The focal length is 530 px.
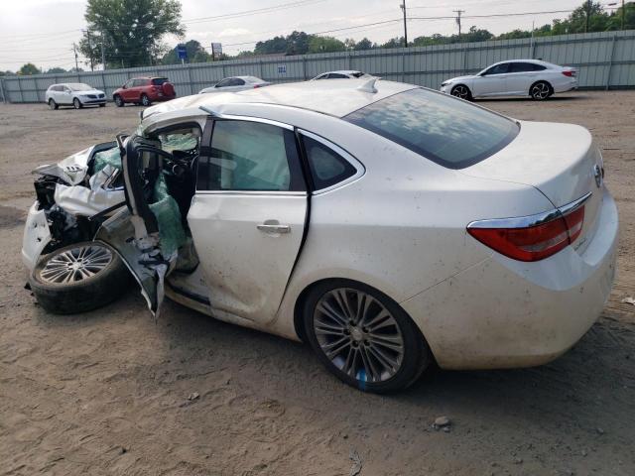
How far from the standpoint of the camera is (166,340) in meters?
3.79

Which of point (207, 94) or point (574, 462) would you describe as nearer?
point (574, 462)

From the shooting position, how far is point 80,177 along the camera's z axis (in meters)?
4.48

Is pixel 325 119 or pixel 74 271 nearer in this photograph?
pixel 325 119

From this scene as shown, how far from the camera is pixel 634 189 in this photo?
6344 millimetres

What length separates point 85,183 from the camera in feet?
14.5

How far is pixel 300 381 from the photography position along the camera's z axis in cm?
319

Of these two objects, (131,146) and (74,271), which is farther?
(74,271)

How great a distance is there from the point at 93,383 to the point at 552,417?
2.68 metres

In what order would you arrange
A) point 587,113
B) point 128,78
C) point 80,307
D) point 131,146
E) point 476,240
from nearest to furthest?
point 476,240 → point 131,146 → point 80,307 → point 587,113 → point 128,78

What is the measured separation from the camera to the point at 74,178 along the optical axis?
14.8 ft

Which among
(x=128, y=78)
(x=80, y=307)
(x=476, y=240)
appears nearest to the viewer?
(x=476, y=240)

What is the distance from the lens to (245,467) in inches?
101

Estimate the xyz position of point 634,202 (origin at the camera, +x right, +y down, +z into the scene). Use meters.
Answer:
(3.50, -0.39, 5.84)

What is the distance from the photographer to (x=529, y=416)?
2.72m

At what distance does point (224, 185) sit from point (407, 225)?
1279 millimetres

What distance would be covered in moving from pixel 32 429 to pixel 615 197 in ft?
20.1

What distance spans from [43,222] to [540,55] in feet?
80.6

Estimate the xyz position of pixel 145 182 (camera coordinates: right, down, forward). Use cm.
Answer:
(-121, -39, 371)

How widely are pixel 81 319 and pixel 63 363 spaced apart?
25.4 inches

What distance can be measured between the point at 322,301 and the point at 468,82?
1853 centimetres

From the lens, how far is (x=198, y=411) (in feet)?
9.85

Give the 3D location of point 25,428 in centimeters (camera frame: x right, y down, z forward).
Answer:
(-163, 107, 296)
